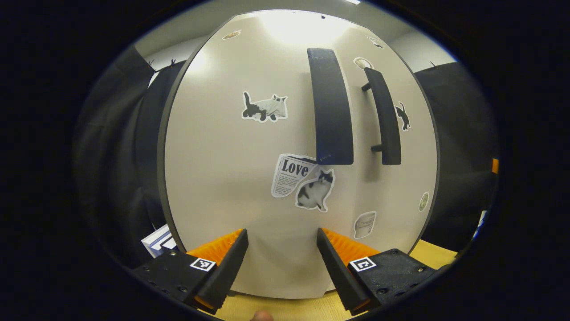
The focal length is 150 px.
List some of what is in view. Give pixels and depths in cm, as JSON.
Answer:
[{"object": "white cabinet", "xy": [222, 147], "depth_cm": 13.9}]

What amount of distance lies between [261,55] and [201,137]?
152mm

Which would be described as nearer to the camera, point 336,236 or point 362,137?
point 336,236

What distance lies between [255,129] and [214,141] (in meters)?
0.048

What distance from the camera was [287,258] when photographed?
137 millimetres

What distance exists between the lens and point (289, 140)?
0.463 feet

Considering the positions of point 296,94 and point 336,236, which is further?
point 296,94

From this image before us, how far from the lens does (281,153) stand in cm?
14.1

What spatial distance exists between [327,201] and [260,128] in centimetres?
11.2

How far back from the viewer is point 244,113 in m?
0.141

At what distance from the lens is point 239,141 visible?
0.140 metres

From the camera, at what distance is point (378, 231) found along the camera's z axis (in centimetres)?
14.3

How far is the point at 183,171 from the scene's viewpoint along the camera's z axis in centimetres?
13.6

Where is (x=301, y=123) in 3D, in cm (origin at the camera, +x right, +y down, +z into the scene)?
(1.8, -4.5, 14.2)

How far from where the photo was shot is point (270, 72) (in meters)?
0.144

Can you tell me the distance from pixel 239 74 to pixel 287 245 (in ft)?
0.798

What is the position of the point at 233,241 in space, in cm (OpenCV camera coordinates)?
(-4.8, 8.5, 10.8)

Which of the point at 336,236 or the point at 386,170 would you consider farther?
the point at 386,170
